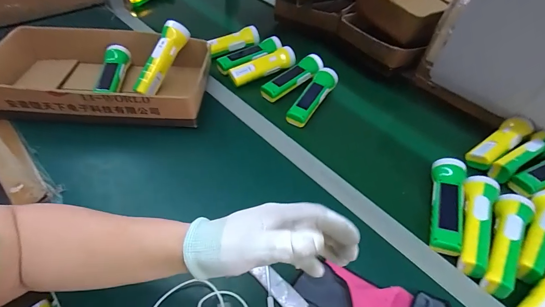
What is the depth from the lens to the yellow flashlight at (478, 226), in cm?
47.5
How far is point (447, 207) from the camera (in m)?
0.469
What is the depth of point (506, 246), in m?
0.433
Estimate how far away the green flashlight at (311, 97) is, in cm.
66.3
